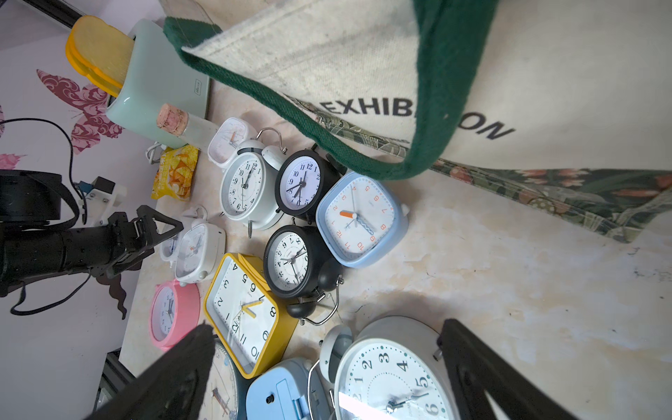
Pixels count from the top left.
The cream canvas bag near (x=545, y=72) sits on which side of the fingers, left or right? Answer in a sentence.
Relative to my fingers, the cream canvas bag near (x=545, y=72) is on my right.

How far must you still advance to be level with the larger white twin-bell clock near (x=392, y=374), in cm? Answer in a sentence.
Measured along the approach axis, the fingertips are short of the larger white twin-bell clock near (x=392, y=374) by 5.7cm.

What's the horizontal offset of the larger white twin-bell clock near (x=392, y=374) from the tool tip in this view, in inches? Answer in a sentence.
Taken left-right from the claw, the larger white twin-bell clock near (x=392, y=374) is located 2.2in right.

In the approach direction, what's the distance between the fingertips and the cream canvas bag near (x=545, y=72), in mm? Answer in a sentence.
Along where the gripper points, the separation between its tips and the cream canvas bag near (x=545, y=72) is 32mm.

